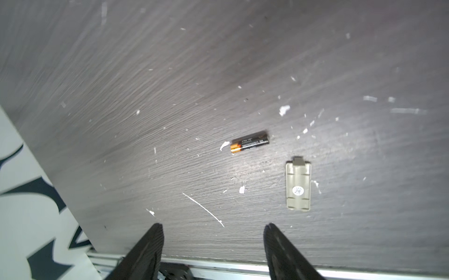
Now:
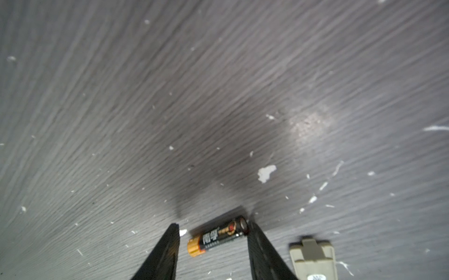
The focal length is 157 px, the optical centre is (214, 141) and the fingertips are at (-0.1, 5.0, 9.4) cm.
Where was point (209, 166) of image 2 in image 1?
[255, 101]
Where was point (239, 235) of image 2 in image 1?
[265, 142]
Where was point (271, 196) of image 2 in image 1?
[283, 125]
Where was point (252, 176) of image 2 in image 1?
[276, 110]
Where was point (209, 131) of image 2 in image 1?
[261, 81]
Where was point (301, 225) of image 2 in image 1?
[296, 148]
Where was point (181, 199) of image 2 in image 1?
[234, 119]
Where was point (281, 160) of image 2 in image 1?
[293, 103]
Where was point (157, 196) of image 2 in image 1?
[220, 115]
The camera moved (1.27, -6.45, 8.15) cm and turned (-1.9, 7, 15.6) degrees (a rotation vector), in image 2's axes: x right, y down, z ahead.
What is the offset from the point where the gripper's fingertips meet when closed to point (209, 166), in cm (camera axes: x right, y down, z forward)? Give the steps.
Match in image 1: (255, 101)
Lens distortion: small, but non-square pixels can throw off triangulation
Depth ~ 8.3 cm
Right of the camera = (x - centre x) * depth / focal length = (209 - 214) * 8.3 / 157 = -0.3 cm
Down from the camera = (y - centre y) * depth / focal length = (166 - 141) * 8.3 / 157 = 1.3 cm
From the fingertips = (right, down, depth) - fingertips = (-0.3, 1.3, 8.3) - (-0.1, 5.0, 9.4) = (-0.2, -3.7, -1.1) cm
Between the fingers? no
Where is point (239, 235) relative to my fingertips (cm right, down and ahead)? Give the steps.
Match in image 1: (265, 142)
Lens distortion: small
Without the rotation = (265, 142) rotated by (1.9, -7, -15.6) degrees = (243, 126)
Disparity in y = 126 - 235 = -109 px
Pixels from centre = 126 - 141 = -15 px
Depth = (focal length * move down - pixels from centre * move ahead) / disparity = (157 * (-6.45) - (-15) * 8.15) / (-109) = (-1012.65 - (-122.25)) / (-109) = -890.4 / (-109) = 8.2 cm
Right of the camera ~ 1.3 cm
Down from the camera ~ 4.6 cm
From the fingertips = (right, down, depth) - fingertips = (1.3, 4.6, 8.2) - (-0.1, 5.0, 9.4) = (1.4, -0.4, -1.2) cm
Between the fingers? maybe
